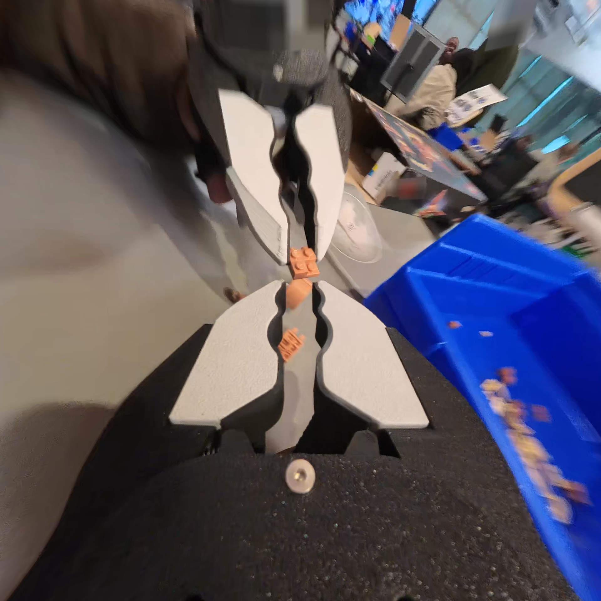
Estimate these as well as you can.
Out of the surface at (x=437, y=115) and the surface at (x=358, y=168), which one is the farther away?
Answer: the surface at (x=437, y=115)
What's the depth of the surface at (x=36, y=115) in this frame, in cm?
Answer: The depth is 20.4 centimeters.
Roughly how far is the surface at (x=36, y=115) from the surface at (x=199, y=442) in the actual scene, in cm?
Answer: I get 30.1 centimeters.
From where the camera sits, does the surface at (x=310, y=322) lie nearer than the surface at (x=199, y=442)? Answer yes or no.
Answer: no
The surface at (x=402, y=167) from the surface at (x=437, y=115), distance, in cm?
Answer: About 229.8 centimeters apart.
Does the surface at (x=402, y=167) lie farther from the camera than the surface at (x=496, y=124)? Answer yes or no.
Answer: no
